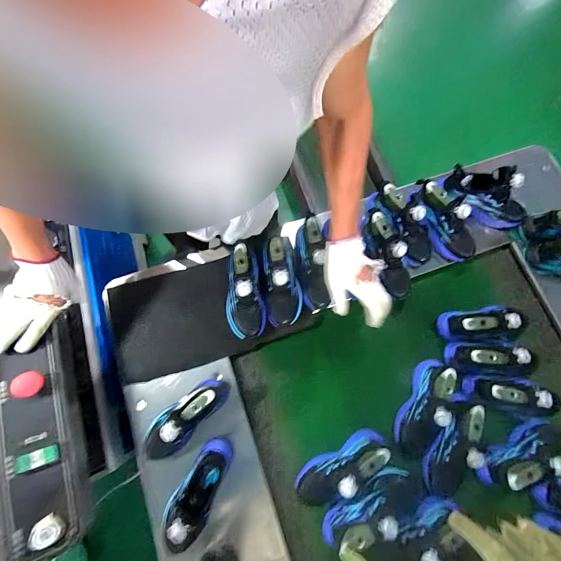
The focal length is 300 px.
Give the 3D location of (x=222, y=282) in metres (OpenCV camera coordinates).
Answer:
(-0.142, 0.004, 0.725)

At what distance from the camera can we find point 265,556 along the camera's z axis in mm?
591

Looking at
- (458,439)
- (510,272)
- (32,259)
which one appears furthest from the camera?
(510,272)

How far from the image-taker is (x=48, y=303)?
0.524 metres

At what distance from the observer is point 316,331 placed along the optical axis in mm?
723

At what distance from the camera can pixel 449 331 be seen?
2.236 ft

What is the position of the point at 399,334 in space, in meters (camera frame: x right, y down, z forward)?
(0.296, 0.134, 0.736)

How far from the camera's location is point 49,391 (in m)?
0.524

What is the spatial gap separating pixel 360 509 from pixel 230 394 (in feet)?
1.127

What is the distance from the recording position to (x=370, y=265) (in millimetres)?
571

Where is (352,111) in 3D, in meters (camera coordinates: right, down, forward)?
(0.102, -0.239, 0.420)

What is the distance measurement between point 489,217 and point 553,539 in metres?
0.668

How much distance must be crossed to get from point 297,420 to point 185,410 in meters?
0.265

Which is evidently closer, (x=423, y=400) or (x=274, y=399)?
(x=423, y=400)

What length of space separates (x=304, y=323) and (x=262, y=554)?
1.543 feet

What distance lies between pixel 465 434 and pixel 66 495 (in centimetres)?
74.5

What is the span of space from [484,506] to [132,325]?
852mm

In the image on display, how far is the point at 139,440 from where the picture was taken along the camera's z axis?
0.649m

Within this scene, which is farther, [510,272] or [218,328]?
[510,272]

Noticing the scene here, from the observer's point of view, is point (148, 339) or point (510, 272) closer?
point (148, 339)

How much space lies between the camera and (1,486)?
0.471 m

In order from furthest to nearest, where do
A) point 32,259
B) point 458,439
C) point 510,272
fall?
point 510,272, point 458,439, point 32,259

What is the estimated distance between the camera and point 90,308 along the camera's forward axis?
0.793 meters
